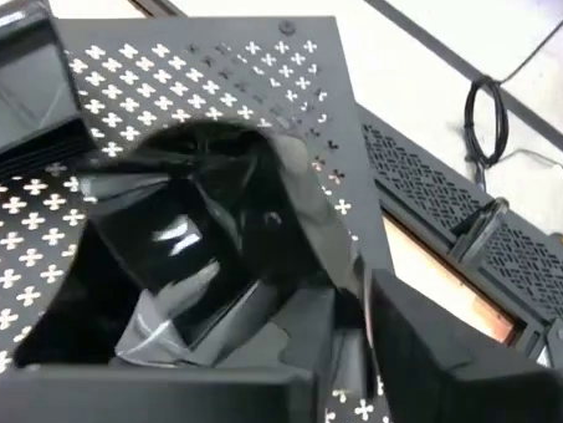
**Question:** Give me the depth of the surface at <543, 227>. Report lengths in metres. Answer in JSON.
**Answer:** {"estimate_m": 1.300}

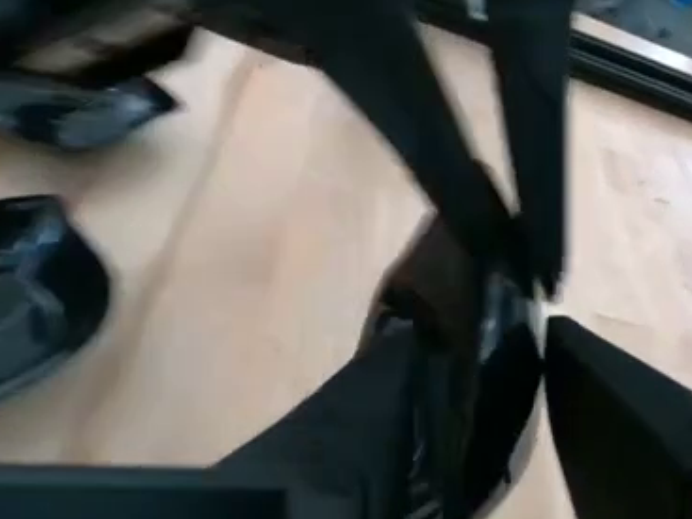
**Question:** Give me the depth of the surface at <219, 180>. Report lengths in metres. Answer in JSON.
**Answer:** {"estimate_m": 0.341}

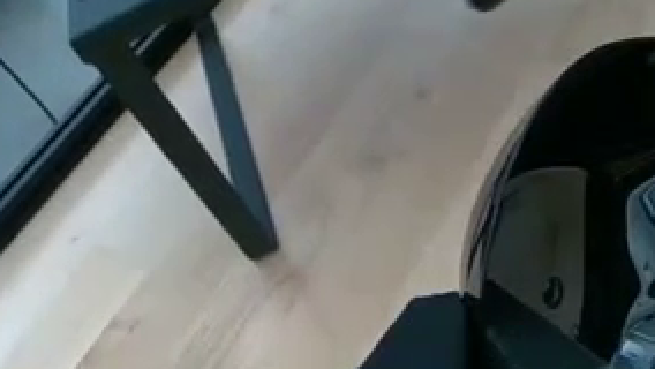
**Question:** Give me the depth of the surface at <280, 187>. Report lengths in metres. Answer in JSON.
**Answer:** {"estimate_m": 0.414}

